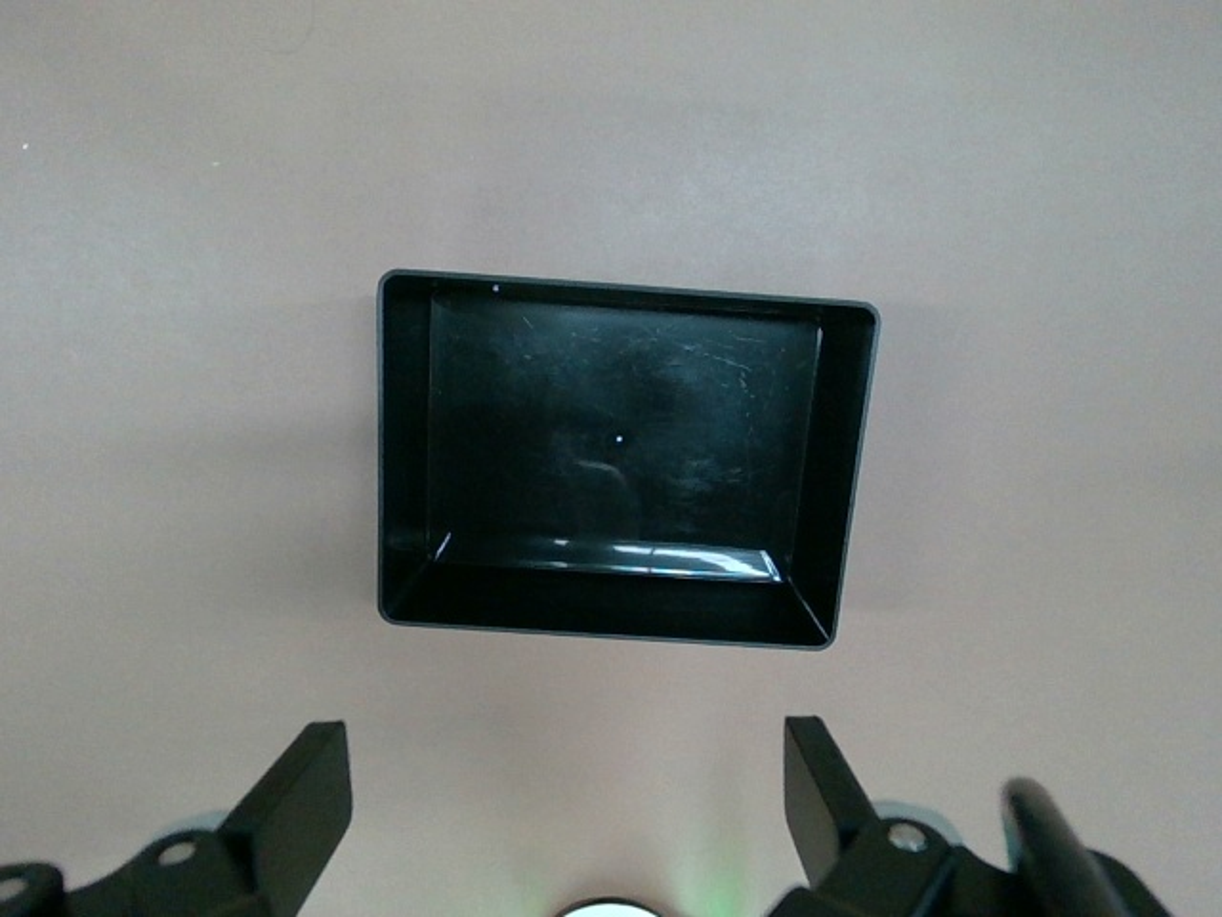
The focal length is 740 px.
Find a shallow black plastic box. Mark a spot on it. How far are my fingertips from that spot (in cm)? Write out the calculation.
Where the fingertips would meet: pixel (567, 730), depth ≈ 16.4 cm
Shallow black plastic box: pixel (613, 459), depth ≈ 59.0 cm
Forward = object depth - fingertip depth = 59.0 - 16.4 = 42.6 cm
Right of the fingertips ≈ 0.9 cm
Down from the fingertips ≈ -6.1 cm
Straight-line distance = √(forward² + right² + down²) = √(42.6² + 0.9² + (-6.1)²) = 43.0 cm
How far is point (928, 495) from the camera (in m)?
0.595
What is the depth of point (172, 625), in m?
0.620
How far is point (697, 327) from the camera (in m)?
0.566
